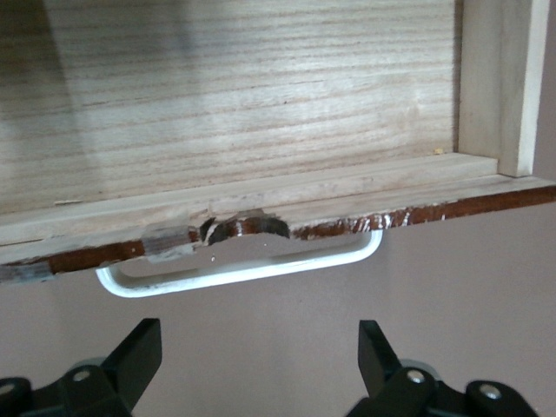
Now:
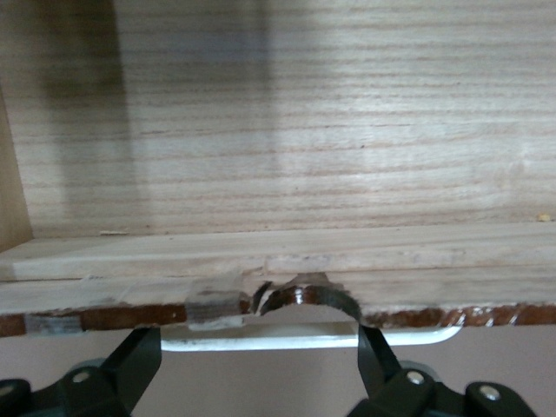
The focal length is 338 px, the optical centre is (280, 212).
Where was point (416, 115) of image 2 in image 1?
[327, 71]
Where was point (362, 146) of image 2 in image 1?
[285, 102]
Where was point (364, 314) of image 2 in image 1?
[291, 230]
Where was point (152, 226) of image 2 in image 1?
[104, 191]
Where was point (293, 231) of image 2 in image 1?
[233, 182]
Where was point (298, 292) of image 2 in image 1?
[239, 224]
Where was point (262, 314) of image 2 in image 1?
[210, 244]
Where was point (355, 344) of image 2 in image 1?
[296, 270]
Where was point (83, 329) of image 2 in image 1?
[53, 272]
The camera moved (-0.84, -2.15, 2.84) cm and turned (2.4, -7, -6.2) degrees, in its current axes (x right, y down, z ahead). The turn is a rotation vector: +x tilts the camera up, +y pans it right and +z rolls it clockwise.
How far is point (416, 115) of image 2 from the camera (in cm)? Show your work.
Match in image 1: (327, 71)
Lens distortion: small
With the camera's turn undone = (327, 71) rotated by (-2.4, 7, 6.2) degrees = (383, 92)
Shift in x = 383 - 416 = -33 px
Pixels from centre = 383 - 280 = 103 px
Depth = (focal length × move right - pixels from centre × move ahead) / shift = (338 × (-0.84) - 103 × 2.84) / (-33) = (-283.92 - 292.52) / (-33) = -576.44 / (-33) = 17.5 cm
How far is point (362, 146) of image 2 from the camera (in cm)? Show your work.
Match in image 1: (285, 102)
Lens distortion: small
With the camera's turn undone = (285, 102) rotated by (-2.4, 7, 6.2) degrees = (337, 120)
Shift in y = 120 - 146 = -26 px
Pixels from centre = 120 - 212 = -92 px
Depth = (focal length × move down - pixels from centre × move ahead) / shift = (338 × (-2.15) - (-92) × 2.84) / (-26) = (-726.7 - (-261.28)) / (-26) = -465.42 / (-26) = 17.9 cm
